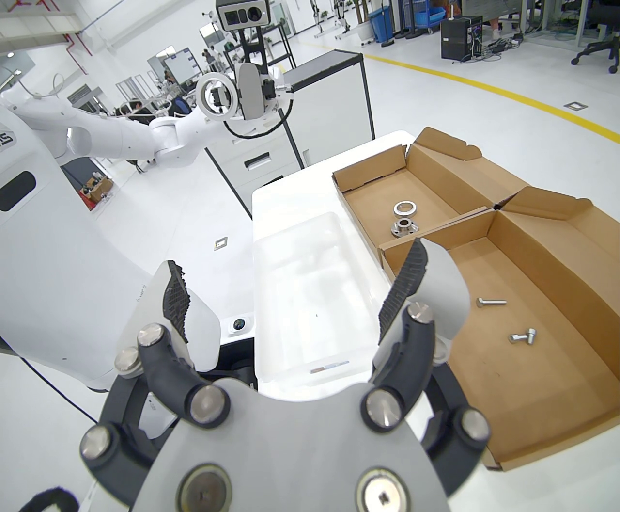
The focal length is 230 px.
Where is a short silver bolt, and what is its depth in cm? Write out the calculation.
Pixel: (481, 303)
Opposite edges: (476, 302), (506, 302)
Span in pixels = 506 - 476 = 30 px
Physical span: about 4.6 cm
Depth = focal length * physical span / span in pixels = 230 * 4.6 / 30 = 35.3 cm
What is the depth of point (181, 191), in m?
3.272
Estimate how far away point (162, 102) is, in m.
4.406
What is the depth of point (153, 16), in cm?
451.6
